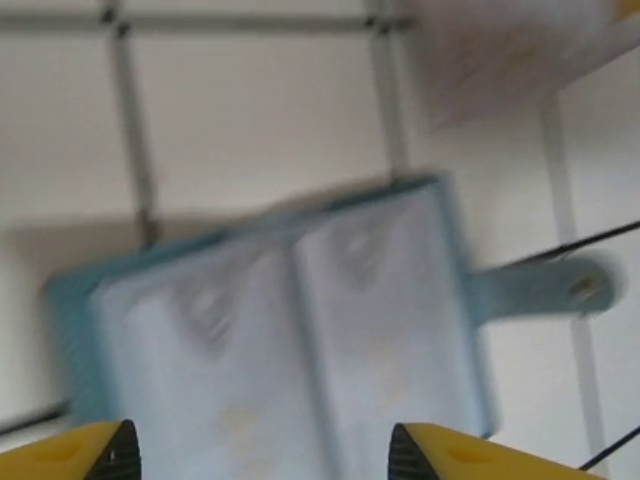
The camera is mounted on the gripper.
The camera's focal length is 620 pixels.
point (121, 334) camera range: 14.9cm
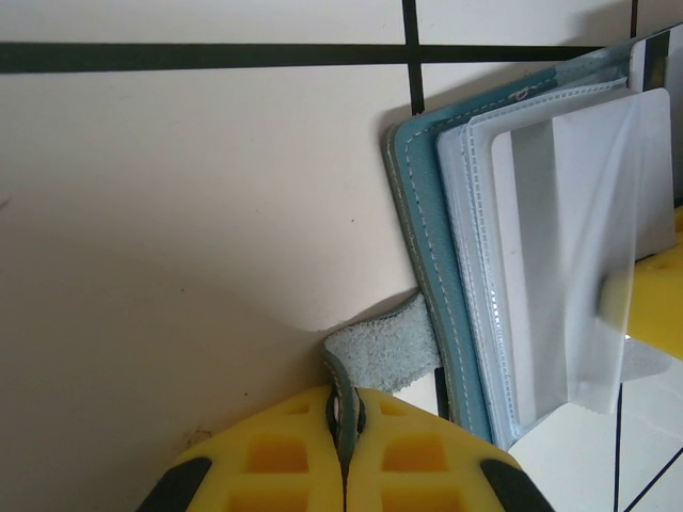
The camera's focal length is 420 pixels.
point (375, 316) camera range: 9.7cm
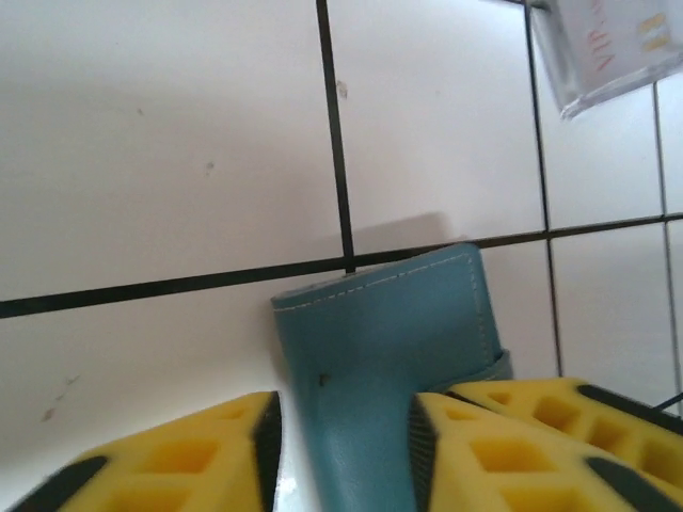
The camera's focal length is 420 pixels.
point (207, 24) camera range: 11.7cm
